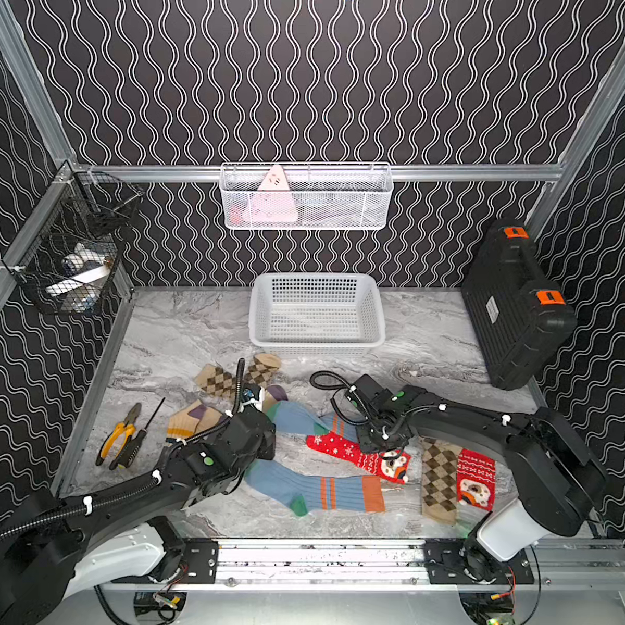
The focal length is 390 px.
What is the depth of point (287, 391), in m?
1.00
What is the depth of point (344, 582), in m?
0.75
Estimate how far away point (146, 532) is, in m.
0.64
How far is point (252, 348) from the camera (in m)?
1.08
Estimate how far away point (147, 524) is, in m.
0.66
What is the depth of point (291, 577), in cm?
75.1
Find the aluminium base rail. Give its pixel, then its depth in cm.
(210, 567), 74.7 cm
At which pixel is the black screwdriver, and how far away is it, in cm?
(130, 452), 87.8 cm
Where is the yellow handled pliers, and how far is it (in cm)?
(114, 445), 91.0 cm
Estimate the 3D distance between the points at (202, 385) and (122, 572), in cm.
47.9
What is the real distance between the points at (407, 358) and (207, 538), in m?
0.67
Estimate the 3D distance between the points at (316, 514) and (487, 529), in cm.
33.2
